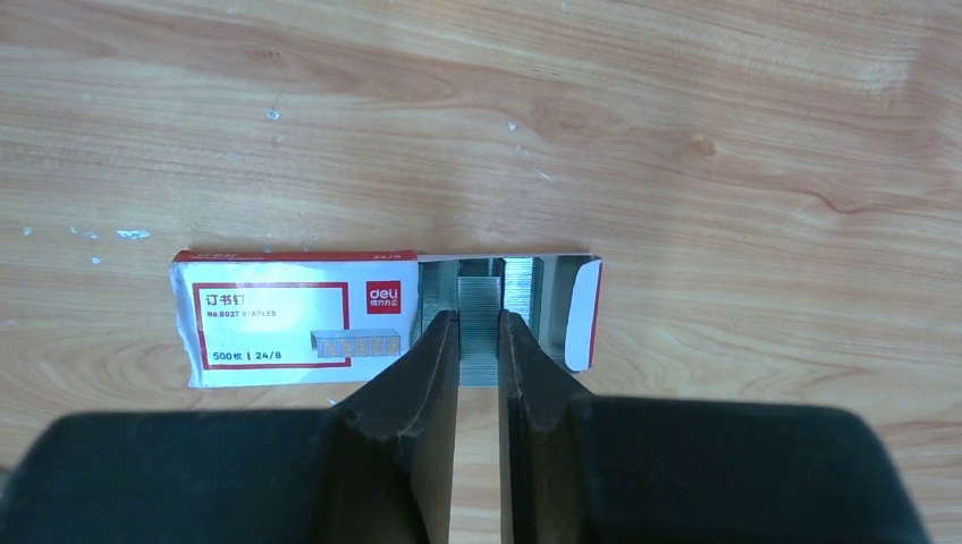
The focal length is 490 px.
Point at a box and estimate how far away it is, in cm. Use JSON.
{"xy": [292, 317], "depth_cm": 14.3}
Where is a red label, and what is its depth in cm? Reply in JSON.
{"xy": [382, 289], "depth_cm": 14.4}
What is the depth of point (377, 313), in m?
0.146
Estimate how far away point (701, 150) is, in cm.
15.8
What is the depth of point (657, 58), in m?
0.148
